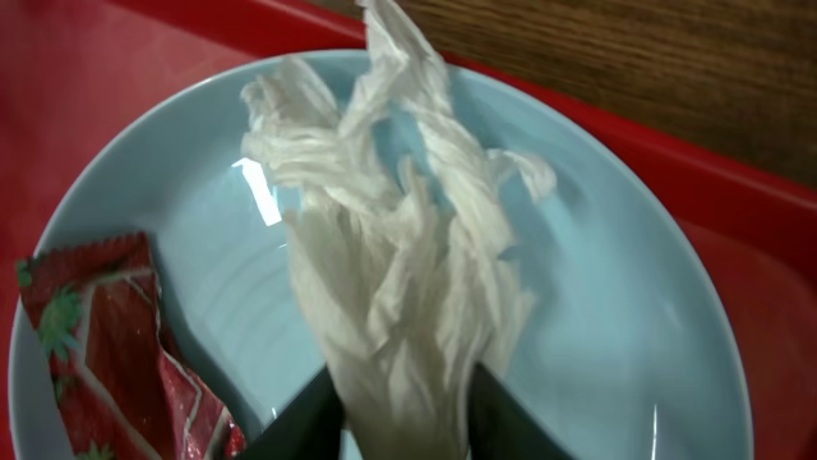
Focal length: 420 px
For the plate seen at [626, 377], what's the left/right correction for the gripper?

Right 5.5 centimetres.

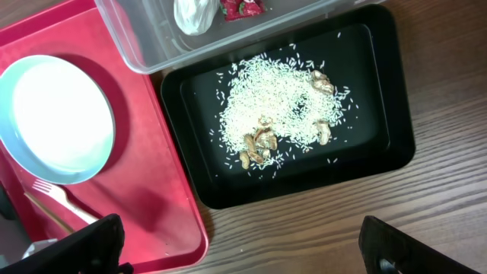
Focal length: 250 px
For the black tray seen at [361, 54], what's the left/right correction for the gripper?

Right 14.4 centimetres.

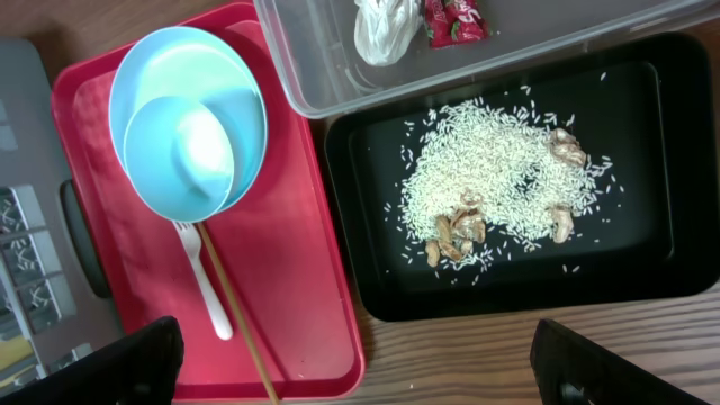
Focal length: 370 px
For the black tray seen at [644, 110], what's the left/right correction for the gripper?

Right 22.0 centimetres.

